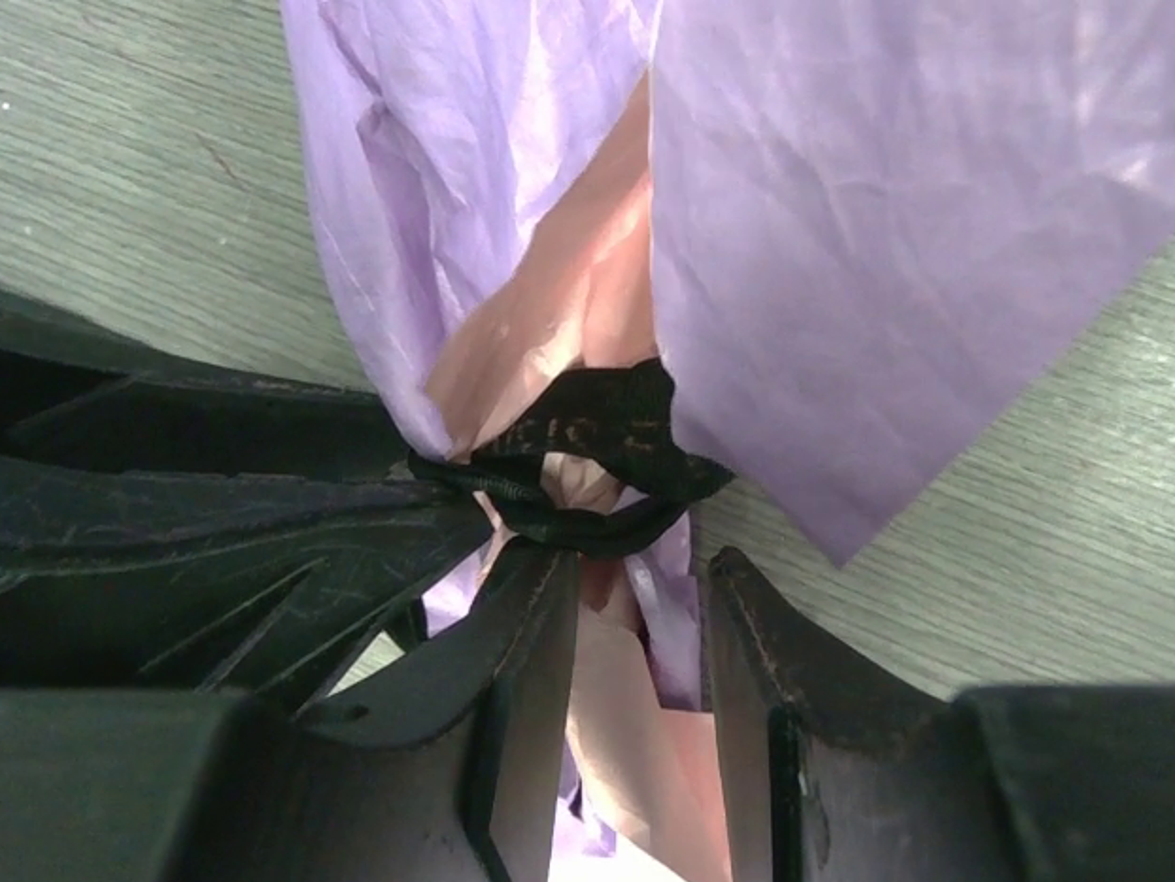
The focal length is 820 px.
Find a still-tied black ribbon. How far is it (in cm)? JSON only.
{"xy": [599, 416], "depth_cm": 13.3}
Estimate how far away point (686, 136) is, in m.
0.107
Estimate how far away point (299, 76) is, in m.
0.145
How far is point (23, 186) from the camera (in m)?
0.208
